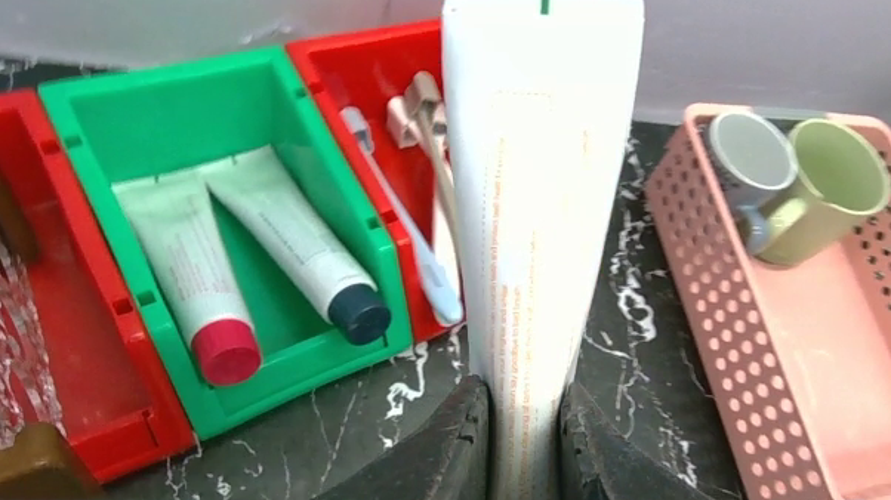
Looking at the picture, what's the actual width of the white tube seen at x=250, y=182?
1.3 in
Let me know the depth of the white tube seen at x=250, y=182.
15.2 in
